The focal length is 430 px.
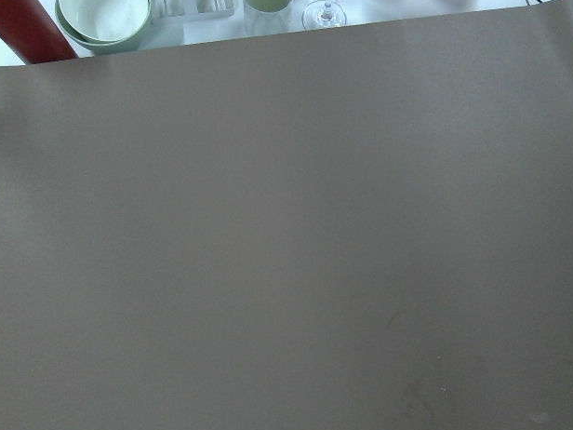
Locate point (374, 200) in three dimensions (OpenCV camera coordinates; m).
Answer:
(0.106, -0.017, 0.520)

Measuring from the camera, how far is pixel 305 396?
463mm

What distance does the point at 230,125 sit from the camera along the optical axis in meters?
0.54

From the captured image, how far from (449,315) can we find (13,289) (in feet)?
1.60

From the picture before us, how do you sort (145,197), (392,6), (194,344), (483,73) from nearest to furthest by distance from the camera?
(194,344), (145,197), (483,73), (392,6)

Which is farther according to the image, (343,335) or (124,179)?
(124,179)

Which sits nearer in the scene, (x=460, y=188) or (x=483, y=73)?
(x=460, y=188)

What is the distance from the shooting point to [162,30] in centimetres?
66.6

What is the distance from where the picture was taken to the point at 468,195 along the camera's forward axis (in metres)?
0.53

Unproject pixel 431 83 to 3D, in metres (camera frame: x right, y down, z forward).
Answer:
(0.188, -0.171, 0.562)

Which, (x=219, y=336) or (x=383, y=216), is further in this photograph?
(x=383, y=216)

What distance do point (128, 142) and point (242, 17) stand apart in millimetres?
296

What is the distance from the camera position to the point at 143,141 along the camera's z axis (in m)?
0.53

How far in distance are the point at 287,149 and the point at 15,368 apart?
38.6cm

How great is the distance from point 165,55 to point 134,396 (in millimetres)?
409

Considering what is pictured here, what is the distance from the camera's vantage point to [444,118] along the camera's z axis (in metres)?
0.55

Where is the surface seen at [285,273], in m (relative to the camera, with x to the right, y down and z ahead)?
(-0.002, 0.066, 0.494)

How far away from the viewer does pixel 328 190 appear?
52.1cm

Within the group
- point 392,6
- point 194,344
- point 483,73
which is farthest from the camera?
point 392,6

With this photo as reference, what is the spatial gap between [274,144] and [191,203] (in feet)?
0.41

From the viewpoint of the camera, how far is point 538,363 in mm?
481

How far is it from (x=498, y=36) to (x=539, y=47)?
0.188ft

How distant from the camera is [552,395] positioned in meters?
0.47
